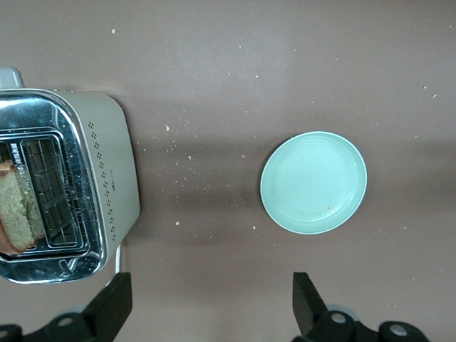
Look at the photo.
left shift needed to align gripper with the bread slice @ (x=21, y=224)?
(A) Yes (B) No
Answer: A
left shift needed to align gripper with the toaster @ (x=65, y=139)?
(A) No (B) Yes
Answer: B
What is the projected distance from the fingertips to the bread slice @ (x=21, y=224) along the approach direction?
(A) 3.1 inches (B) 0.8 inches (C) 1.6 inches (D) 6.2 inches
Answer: D
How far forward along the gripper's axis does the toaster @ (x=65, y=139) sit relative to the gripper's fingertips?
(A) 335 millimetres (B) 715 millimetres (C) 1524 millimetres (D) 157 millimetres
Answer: D
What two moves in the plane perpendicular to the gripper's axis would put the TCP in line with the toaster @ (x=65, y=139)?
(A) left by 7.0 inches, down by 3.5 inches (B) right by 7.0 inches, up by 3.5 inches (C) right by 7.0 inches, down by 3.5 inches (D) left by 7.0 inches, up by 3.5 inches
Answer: D
